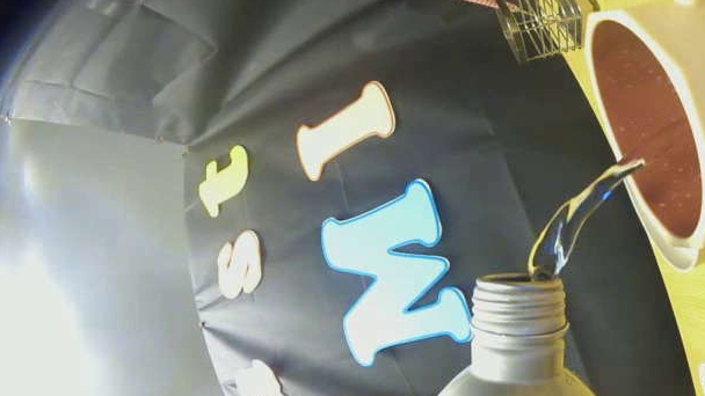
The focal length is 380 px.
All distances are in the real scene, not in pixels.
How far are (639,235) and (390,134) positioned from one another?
1.741ft

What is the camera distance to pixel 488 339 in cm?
8.9

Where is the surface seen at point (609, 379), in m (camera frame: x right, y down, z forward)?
(0.369, 0.318, 0.414)

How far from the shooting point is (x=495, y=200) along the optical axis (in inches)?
24.15

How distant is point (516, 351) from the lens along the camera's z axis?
8.4 centimetres

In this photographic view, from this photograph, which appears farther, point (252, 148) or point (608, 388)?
point (252, 148)

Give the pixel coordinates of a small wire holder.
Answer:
(545, 17)

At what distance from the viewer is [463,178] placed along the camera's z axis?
2.175 ft

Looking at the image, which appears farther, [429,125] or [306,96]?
[306,96]

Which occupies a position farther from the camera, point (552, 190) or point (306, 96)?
point (306, 96)

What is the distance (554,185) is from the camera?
556 millimetres

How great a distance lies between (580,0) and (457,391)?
0.440m

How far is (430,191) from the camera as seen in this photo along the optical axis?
27.41 inches

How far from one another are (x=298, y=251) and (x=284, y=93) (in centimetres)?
48.2

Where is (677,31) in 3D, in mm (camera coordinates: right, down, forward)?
(66, -50, 57)

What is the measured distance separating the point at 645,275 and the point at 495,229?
263mm

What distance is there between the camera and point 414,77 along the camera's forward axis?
2.613ft

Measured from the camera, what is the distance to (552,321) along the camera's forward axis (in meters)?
0.083
